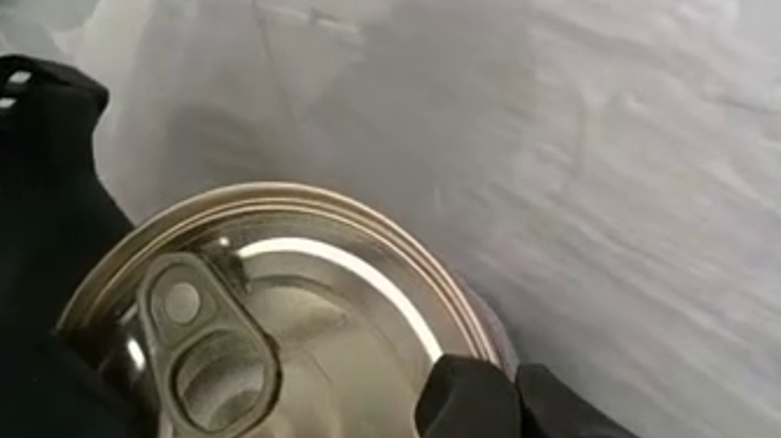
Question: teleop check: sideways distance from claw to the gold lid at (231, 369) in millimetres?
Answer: 46 mm left

